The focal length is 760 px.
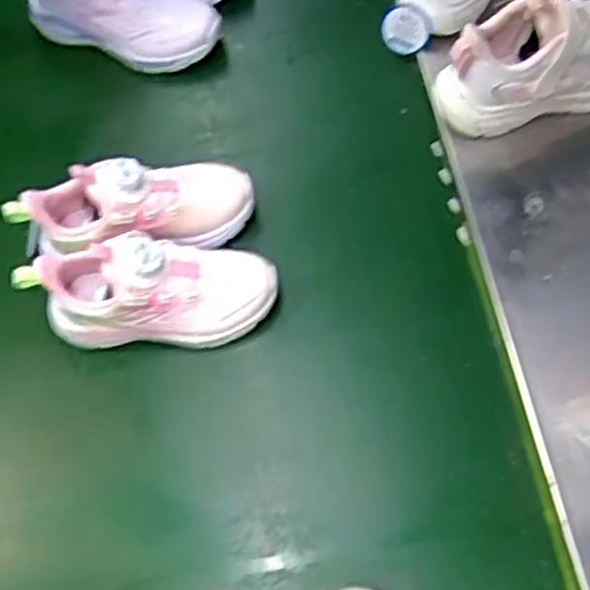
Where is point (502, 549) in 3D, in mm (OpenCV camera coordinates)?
(164, 202, 593)

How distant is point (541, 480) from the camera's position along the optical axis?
613 mm

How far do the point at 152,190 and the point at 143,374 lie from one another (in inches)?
6.36

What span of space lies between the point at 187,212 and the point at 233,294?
87 millimetres

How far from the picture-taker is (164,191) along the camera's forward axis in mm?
661

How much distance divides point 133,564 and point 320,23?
571mm

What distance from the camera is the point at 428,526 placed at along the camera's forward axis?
23.84 inches

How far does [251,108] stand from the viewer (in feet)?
2.562

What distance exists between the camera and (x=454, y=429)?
25.02 inches

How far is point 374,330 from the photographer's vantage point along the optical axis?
0.678 meters

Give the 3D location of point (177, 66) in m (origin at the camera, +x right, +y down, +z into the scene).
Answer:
(-0.123, -0.238, 0.797)

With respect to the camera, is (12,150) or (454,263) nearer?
(454,263)

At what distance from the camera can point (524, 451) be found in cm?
62.4

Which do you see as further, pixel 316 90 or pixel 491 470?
pixel 316 90

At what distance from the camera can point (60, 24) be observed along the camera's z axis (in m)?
0.812

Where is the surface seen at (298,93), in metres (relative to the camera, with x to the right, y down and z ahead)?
(0.004, -0.207, 0.785)

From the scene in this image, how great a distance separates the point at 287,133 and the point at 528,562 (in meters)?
0.455

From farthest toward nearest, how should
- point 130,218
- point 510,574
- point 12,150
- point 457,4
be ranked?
point 12,150
point 457,4
point 130,218
point 510,574

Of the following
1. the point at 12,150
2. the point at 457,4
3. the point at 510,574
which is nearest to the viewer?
the point at 510,574

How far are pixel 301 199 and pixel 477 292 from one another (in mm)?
192

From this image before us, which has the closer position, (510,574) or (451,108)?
(510,574)

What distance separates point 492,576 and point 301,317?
270 millimetres

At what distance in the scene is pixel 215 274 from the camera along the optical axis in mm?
644
